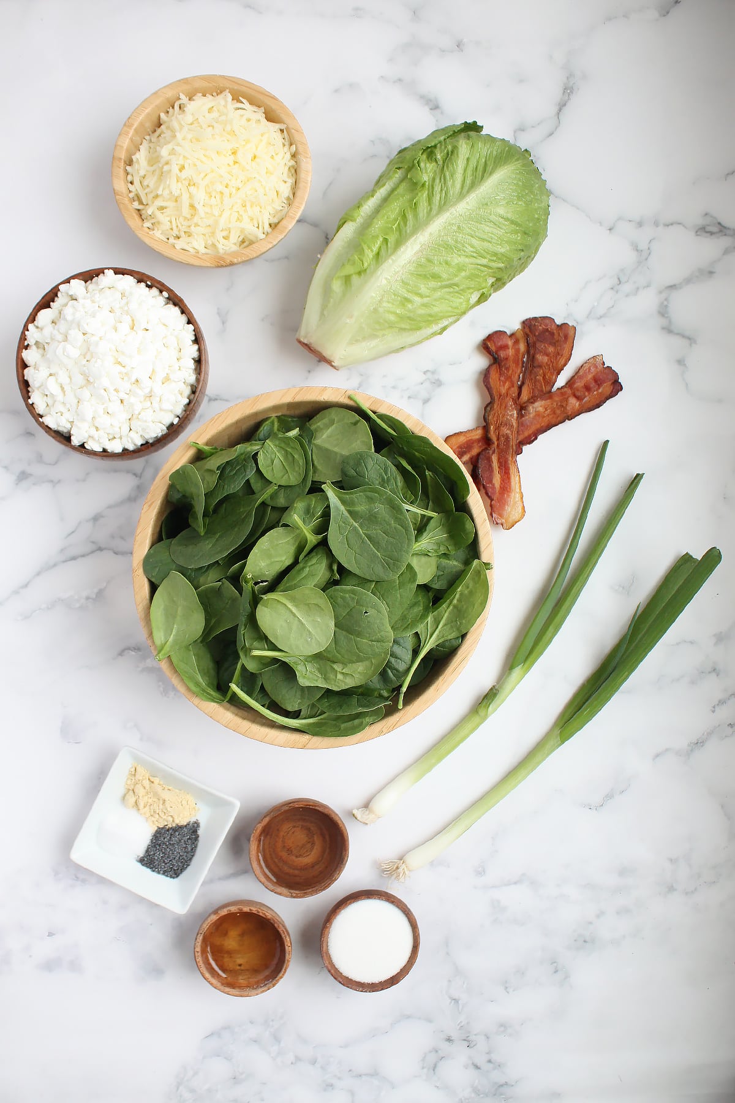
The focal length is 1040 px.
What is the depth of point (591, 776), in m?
0.833
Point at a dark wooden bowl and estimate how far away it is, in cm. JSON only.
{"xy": [172, 428], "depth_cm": 72.4}
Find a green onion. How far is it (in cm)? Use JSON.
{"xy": [525, 649], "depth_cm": 79.8}
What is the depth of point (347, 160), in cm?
80.7
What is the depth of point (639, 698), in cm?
83.8
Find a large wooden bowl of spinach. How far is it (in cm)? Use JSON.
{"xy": [312, 566], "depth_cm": 66.5}
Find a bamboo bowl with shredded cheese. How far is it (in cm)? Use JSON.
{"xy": [176, 182], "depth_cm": 71.1}
